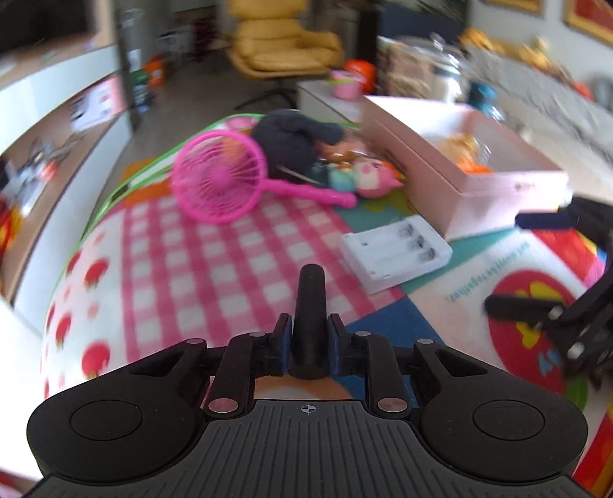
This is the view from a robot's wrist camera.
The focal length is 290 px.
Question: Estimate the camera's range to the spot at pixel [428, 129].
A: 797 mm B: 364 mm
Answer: B

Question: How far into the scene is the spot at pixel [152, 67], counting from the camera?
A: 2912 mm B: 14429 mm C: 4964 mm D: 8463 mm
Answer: A

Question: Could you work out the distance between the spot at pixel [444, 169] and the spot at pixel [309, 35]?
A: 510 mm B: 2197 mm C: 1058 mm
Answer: B

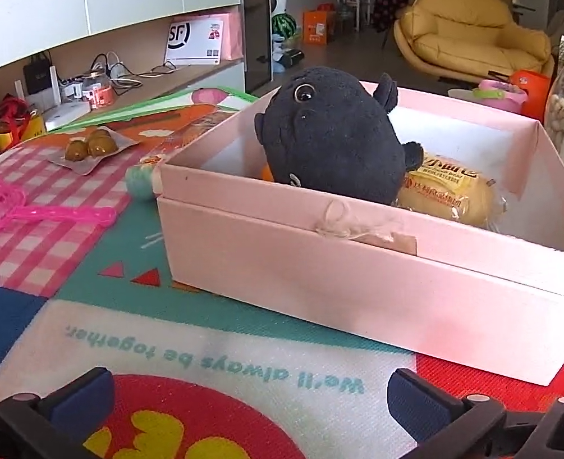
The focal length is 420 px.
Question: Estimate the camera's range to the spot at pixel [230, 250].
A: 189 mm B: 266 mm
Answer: A

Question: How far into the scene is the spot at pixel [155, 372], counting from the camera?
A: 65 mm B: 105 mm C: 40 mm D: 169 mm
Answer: D

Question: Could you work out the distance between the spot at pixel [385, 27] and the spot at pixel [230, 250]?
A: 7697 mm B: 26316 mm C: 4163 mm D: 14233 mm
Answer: C

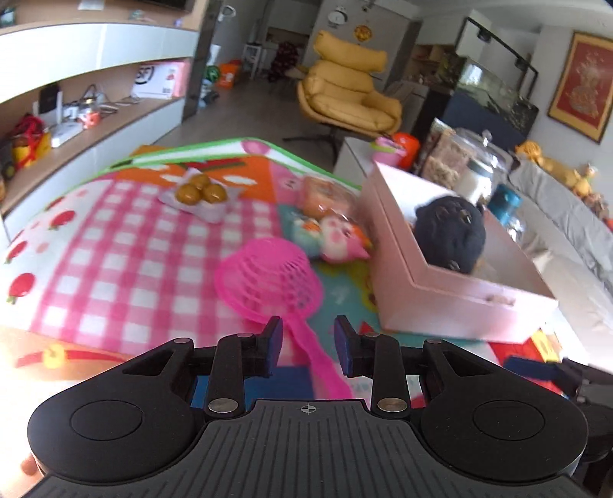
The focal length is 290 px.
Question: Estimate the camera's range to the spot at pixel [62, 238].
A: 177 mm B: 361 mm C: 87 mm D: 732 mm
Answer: A

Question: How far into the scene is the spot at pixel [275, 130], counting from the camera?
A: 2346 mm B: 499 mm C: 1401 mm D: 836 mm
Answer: A

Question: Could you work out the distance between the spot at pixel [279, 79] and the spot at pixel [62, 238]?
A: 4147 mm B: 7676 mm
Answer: A

